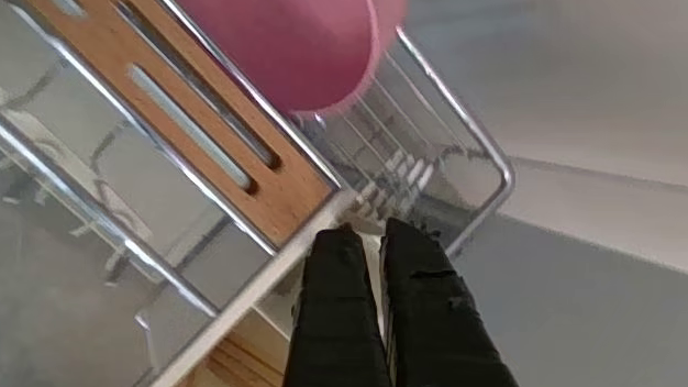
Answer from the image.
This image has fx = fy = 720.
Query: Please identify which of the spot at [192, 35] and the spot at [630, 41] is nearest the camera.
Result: spot at [192, 35]
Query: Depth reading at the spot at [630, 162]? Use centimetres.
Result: 52.6
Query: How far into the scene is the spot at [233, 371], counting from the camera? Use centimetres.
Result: 41.4
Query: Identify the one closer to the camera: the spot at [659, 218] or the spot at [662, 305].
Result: spot at [662, 305]
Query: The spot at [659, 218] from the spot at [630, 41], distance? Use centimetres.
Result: 19.5
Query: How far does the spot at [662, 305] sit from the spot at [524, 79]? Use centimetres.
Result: 20.8
